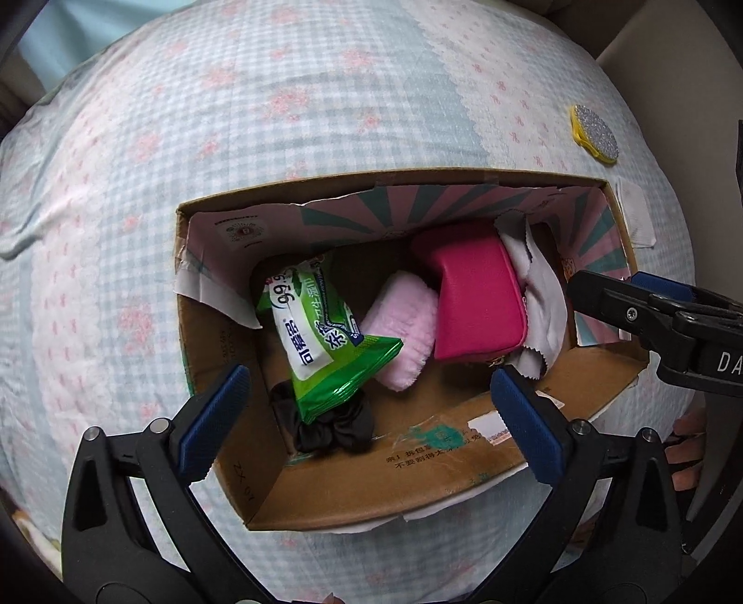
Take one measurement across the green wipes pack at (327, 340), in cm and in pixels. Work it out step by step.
Real size ≈ 8.7 cm
Edge pixels: (284, 269), (357, 389)
Size in pixels = √((357 - 284)² + (389 - 269)²) = 140 px
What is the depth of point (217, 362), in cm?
13.3
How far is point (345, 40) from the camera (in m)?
0.27
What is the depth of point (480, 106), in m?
0.28
